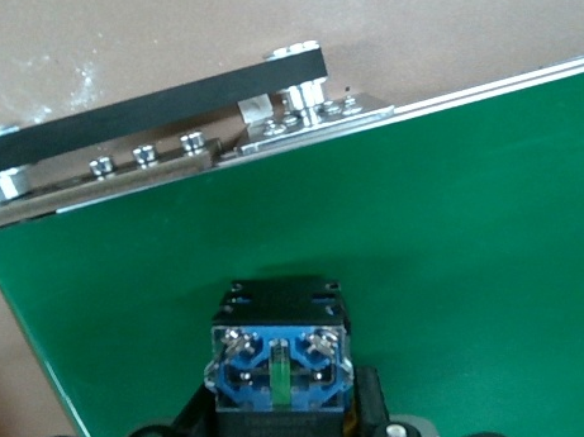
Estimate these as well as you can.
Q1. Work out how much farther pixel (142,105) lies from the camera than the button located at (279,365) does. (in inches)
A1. 1.1 inches

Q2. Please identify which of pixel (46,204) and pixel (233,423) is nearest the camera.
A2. pixel (233,423)

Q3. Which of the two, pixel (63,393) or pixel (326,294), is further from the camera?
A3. pixel (63,393)

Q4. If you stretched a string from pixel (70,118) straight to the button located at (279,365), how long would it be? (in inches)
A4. 3.7 inches

